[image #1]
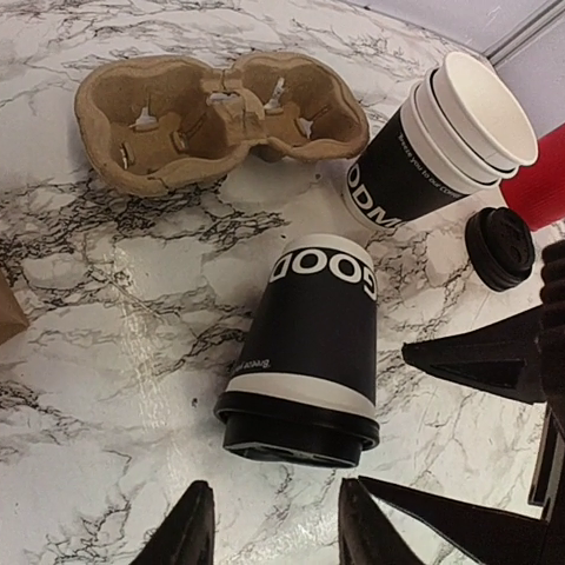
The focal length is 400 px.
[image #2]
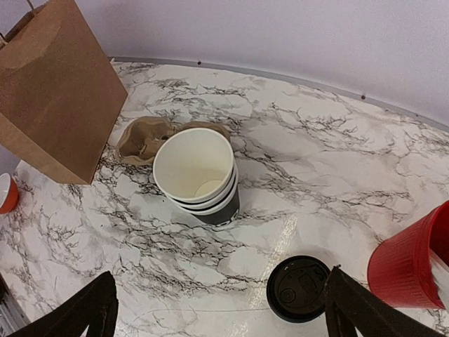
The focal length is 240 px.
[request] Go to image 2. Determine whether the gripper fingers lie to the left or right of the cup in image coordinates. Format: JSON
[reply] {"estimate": "right"}
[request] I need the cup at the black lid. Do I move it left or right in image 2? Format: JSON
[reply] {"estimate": "right"}
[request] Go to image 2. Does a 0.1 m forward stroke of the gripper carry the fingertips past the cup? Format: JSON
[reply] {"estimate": false}
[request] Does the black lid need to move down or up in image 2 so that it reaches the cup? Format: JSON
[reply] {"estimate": "up"}
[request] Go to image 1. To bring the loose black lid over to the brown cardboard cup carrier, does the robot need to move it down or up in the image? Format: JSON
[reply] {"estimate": "up"}
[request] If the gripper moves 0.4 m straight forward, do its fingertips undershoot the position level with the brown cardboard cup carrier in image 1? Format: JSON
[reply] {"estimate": false}
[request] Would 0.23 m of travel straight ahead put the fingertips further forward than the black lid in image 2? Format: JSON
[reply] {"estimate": true}
